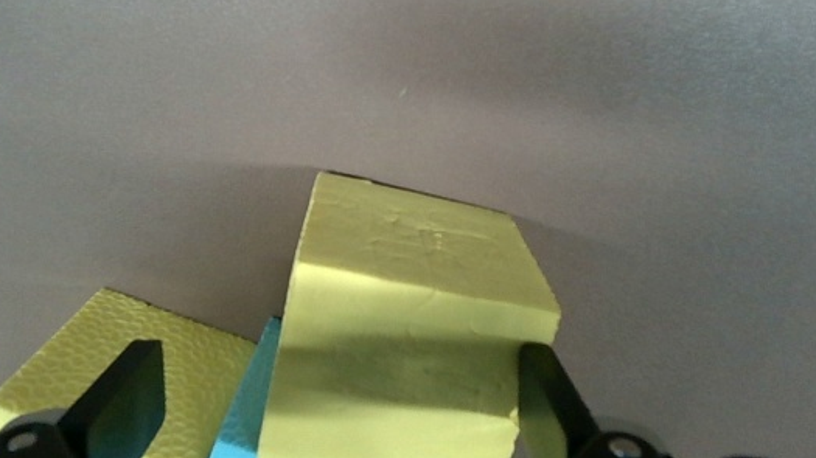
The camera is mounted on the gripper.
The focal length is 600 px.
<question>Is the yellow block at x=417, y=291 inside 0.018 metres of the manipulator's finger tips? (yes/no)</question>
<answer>No.</answer>
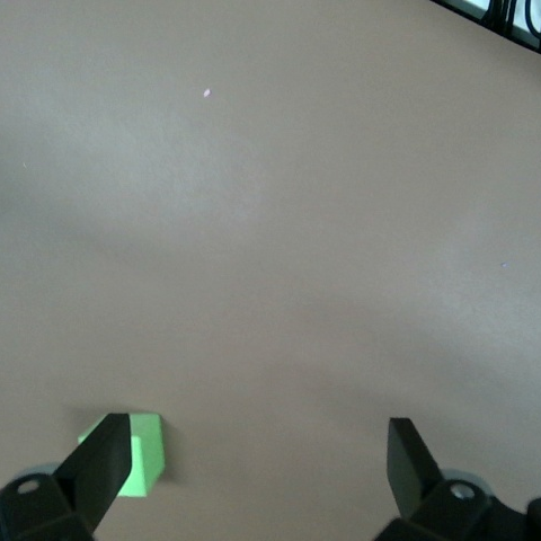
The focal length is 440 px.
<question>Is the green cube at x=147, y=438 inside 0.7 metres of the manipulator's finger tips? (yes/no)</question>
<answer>Yes.</answer>
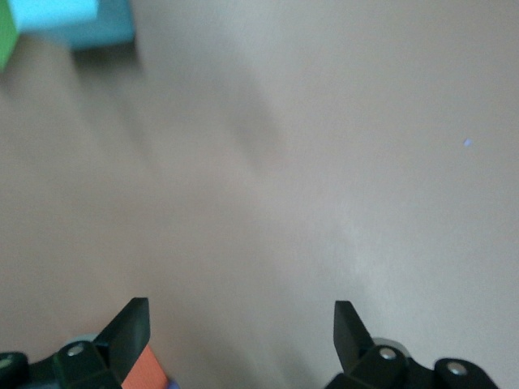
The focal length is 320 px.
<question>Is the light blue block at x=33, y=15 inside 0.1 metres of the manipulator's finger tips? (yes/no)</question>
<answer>No.</answer>
